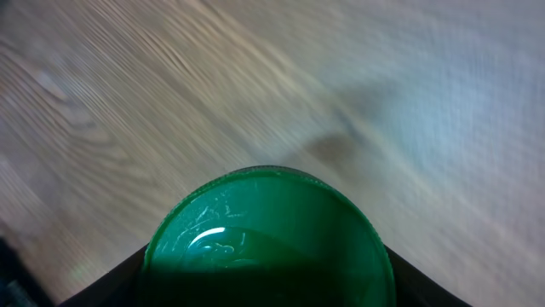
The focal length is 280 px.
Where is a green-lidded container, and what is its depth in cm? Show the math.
Position in the image: (266, 241)
Endpoints: (153, 235), (377, 236)
Size in pixels = sqrt((377 - 153)^2 + (236 - 235)^2) = 224 px
Real size: about 5.6 cm
Depth = focal length * real size / size in pixels = 280 * 5.6 / 224 = 7.0 cm
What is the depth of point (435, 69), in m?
0.195
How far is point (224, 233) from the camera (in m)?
0.068
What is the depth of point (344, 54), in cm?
21.2
